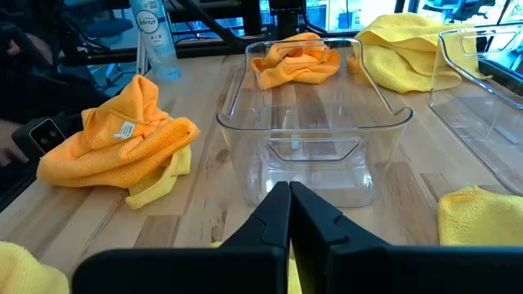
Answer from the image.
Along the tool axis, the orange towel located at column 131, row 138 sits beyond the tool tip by twenty-one centimetres.
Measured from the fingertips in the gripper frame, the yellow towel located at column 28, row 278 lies eighteen centimetres left, ten centimetres down and five centimetres forward.
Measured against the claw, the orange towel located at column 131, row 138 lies left.
